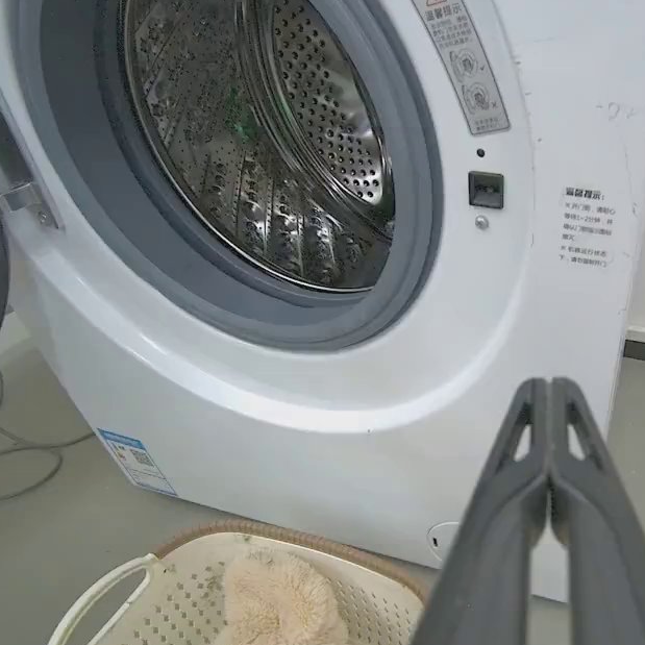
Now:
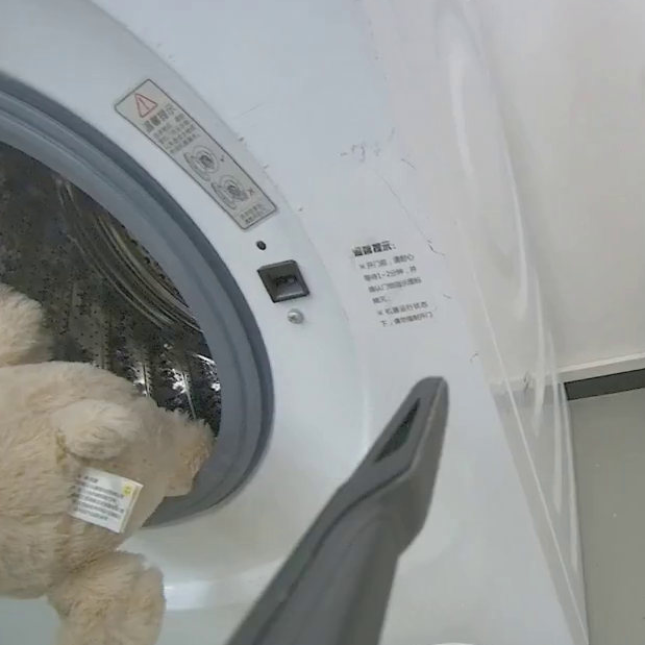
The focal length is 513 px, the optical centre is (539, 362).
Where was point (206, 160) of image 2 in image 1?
[467, 64]
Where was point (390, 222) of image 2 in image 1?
[609, 177]
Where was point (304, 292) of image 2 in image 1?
[498, 205]
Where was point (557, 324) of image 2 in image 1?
[640, 283]
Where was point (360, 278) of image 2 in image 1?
[560, 214]
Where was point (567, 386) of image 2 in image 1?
[628, 343]
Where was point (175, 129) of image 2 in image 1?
[452, 27]
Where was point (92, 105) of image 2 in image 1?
out of view
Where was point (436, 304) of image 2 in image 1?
[613, 257]
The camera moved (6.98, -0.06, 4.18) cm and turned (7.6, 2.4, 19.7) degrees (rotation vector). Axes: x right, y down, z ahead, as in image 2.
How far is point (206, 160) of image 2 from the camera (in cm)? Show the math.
Match in image 1: (467, 64)
Lens distortion: small
Corrected for the turn = (467, 64) rotated by (-7.6, -2.4, -19.7) degrees = (370, 187)
Shift in x = 370 - 206 = 164 px
Pixels from centre = 370 - 539 = -169 px
Depth = (focal length * move right - pixels from centre * move ahead) / shift = (513 * 6.98 - (-169) * 4.18) / 164 = (3580.74 - (-706.42)) / 164 = 4287.16 / 164 = 26.1 cm
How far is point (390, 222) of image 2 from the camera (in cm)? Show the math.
Match in image 1: (609, 177)
Lens distortion: small
Corrected for the turn = (609, 177) rotated by (-7.6, -2.4, -19.7) degrees = (533, 241)
Shift in x = 533 - 390 = 143 px
Pixels from centre = 533 - 539 = -6 px
Depth = (focal length * move right - pixels from centre * move ahead) / shift = (513 * 6.98 - (-6) * 4.18) / 143 = (3580.74 - (-25.08)) / 143 = 3605.82 / 143 = 25.2 cm
